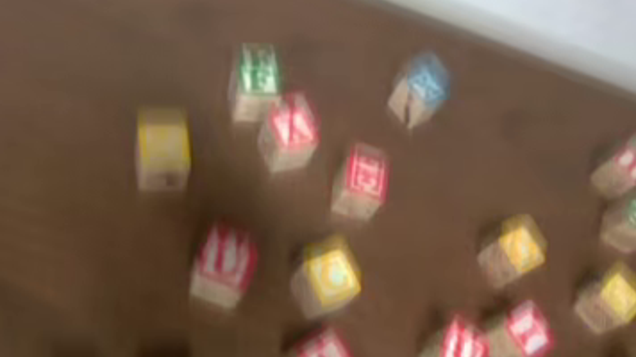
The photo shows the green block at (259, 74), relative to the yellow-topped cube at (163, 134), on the right.
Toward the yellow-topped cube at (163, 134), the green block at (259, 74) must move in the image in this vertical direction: down.
